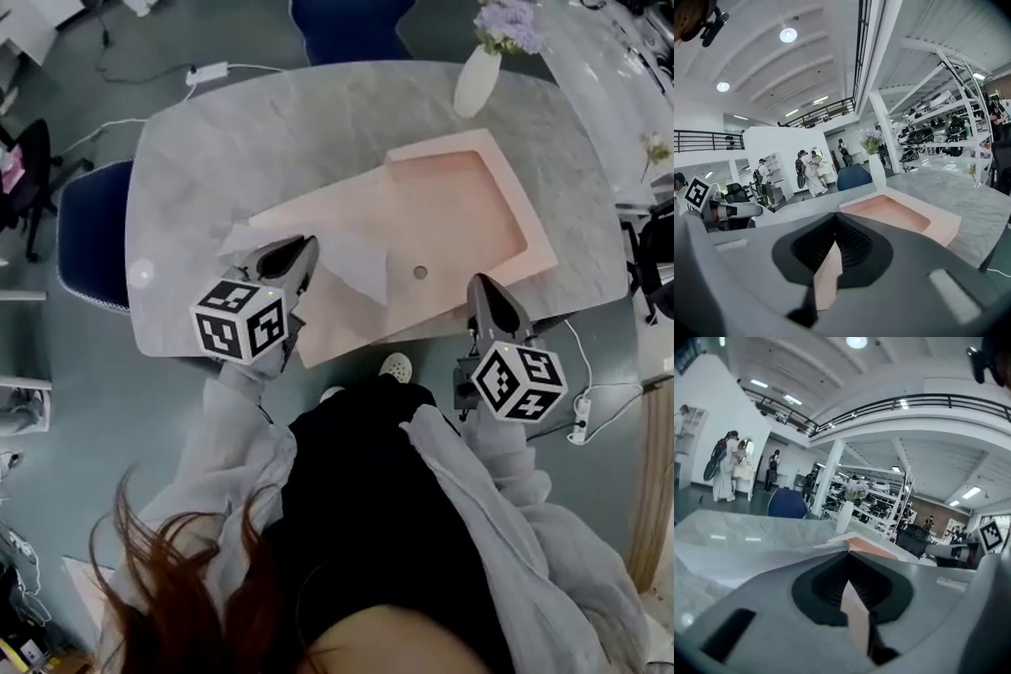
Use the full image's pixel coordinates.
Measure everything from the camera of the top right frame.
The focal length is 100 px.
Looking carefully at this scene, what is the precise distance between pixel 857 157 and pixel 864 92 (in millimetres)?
3403

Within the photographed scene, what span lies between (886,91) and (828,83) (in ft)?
15.686

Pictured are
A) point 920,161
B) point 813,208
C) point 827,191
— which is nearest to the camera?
point 813,208

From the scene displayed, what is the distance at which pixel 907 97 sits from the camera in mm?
1271

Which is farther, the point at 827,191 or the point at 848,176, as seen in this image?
the point at 827,191

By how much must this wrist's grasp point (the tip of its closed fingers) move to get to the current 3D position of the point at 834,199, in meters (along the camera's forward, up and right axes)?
(0.536, -0.159, -0.041)

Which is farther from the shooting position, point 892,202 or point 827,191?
point 827,191

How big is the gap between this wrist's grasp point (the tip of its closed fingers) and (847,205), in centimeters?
31.3

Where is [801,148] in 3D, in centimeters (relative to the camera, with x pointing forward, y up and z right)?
(349.6, 75.1, -153.9)

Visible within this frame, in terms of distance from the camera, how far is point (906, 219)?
0.839 feet

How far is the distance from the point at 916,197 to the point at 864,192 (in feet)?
0.983

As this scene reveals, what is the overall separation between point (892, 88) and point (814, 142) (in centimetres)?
335.5

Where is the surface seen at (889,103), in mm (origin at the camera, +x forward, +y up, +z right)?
(3661, 2846, 2129)

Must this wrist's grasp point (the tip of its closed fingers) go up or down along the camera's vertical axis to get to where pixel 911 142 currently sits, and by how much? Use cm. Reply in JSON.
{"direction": "up", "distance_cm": 53.8}

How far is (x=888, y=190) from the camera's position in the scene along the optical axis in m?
0.409

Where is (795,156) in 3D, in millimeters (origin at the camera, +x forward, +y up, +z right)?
(3564, 463, -1808)

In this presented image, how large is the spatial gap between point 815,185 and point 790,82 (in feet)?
19.331

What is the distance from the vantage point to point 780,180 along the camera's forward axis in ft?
11.577

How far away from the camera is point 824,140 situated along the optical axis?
3.433m

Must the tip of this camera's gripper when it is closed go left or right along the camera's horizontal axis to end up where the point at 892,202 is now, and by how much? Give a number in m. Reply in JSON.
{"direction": "right", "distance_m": 0.196}

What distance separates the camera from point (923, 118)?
1.156 m

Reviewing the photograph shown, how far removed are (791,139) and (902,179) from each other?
386.4cm

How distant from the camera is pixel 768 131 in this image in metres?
3.338

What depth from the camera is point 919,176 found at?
20.65 inches

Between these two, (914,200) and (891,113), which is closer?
(914,200)

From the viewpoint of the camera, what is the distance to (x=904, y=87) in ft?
8.439

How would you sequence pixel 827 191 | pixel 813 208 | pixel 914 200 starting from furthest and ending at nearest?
pixel 827 191
pixel 813 208
pixel 914 200
